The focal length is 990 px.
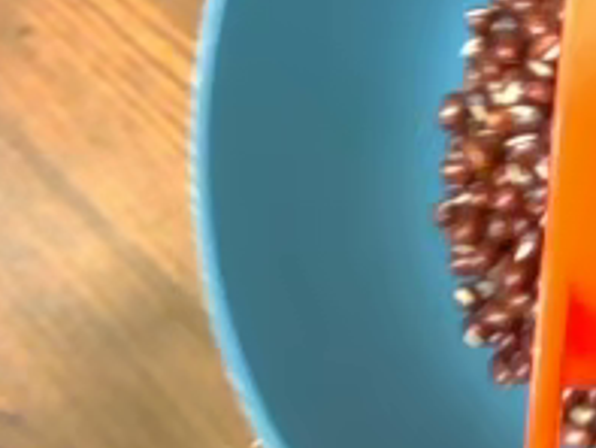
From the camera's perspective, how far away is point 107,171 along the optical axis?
0.376 meters

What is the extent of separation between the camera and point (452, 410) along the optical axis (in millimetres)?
189

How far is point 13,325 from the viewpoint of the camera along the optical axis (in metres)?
0.413

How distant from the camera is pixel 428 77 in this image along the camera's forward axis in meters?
0.210

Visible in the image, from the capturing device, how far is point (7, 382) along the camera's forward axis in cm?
41.3

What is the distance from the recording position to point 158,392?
35.4 centimetres

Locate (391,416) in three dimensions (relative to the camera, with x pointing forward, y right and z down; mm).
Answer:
(185, 18, 36)

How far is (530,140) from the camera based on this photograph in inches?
7.52

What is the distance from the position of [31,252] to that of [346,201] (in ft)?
0.758

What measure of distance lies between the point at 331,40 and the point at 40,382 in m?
0.242

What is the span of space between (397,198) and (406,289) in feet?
0.063

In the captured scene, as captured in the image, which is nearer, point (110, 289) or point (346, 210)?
point (346, 210)

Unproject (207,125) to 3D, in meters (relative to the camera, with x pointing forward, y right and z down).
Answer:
(0.188, -0.015, -0.017)

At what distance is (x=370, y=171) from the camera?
204mm

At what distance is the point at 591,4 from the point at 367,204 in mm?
119

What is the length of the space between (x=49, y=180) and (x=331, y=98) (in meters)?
0.219

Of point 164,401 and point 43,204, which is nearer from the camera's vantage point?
point 164,401

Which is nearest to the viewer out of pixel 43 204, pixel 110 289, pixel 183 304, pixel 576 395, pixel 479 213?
pixel 576 395

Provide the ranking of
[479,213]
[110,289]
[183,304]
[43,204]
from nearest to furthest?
[479,213]
[183,304]
[110,289]
[43,204]

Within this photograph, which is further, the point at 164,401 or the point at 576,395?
the point at 164,401

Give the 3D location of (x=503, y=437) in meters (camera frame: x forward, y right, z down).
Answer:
(0.186, 0.039, 0.041)

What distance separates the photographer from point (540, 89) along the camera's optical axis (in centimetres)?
19.0
